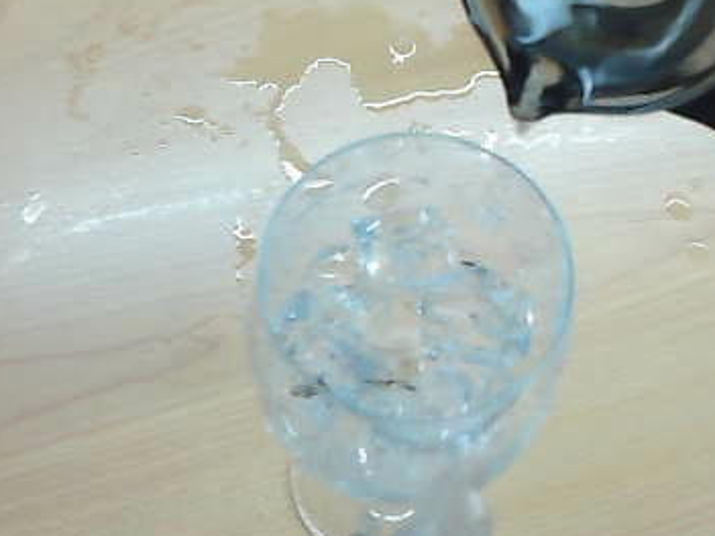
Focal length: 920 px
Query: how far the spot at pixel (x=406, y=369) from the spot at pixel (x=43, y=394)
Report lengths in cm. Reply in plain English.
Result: About 14.2 cm, straight-line.
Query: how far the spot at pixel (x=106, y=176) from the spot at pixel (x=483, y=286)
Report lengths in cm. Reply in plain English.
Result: About 17.3 cm, straight-line.
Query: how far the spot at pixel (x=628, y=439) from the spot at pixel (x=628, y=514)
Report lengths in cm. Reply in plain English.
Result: About 3.0 cm, straight-line.
